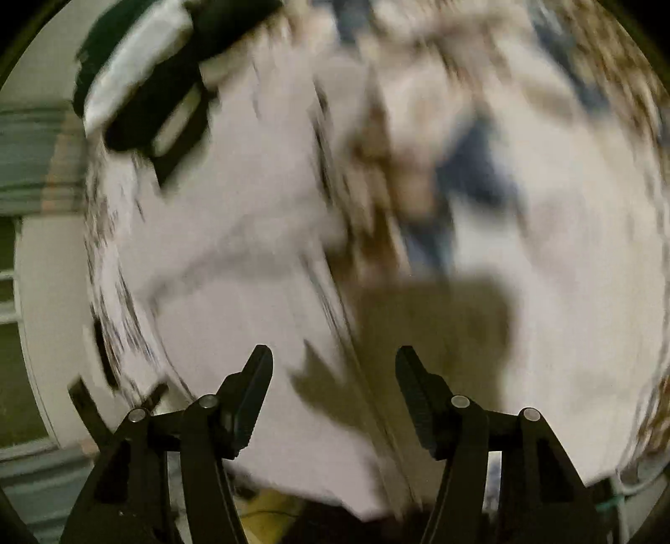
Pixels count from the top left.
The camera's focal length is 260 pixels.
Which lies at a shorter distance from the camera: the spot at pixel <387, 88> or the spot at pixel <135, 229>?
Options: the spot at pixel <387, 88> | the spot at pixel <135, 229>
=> the spot at pixel <387, 88>
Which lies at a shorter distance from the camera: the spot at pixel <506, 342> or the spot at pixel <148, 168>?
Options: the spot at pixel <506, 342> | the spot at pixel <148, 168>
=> the spot at pixel <506, 342>
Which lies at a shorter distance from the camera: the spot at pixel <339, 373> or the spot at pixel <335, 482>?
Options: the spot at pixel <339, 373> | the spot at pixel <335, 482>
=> the spot at pixel <339, 373>
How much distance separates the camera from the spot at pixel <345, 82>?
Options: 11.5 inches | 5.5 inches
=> 5.5 inches
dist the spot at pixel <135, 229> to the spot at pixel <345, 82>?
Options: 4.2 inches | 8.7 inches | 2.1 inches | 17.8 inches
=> 17.8 inches
